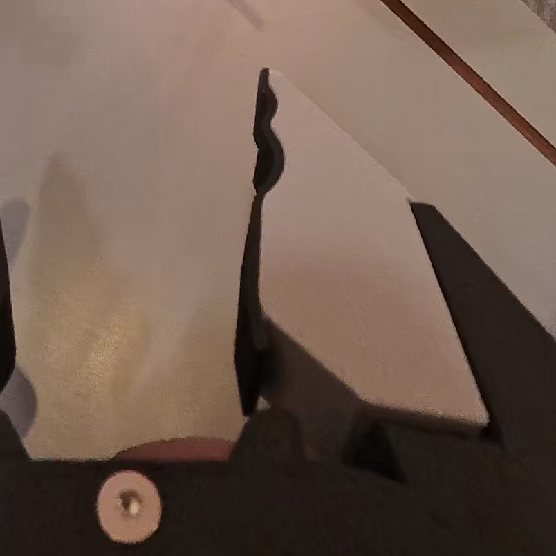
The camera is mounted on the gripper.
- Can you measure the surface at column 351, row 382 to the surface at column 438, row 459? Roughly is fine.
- Close to 0.01 meters.
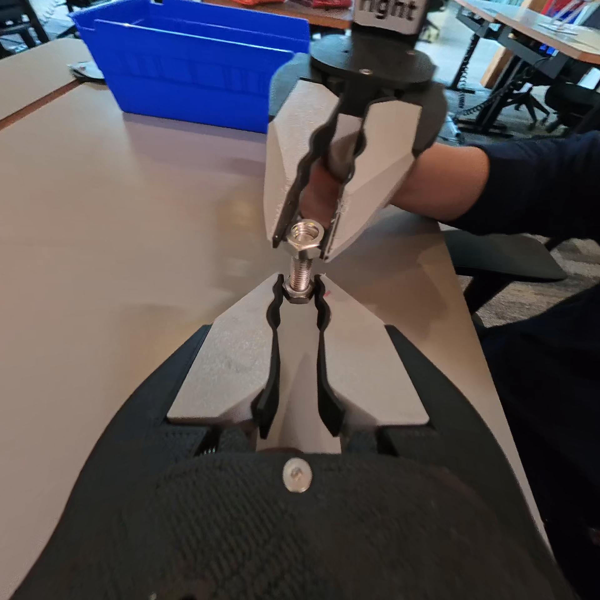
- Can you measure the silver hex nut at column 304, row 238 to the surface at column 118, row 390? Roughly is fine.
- Close to 0.17 meters.
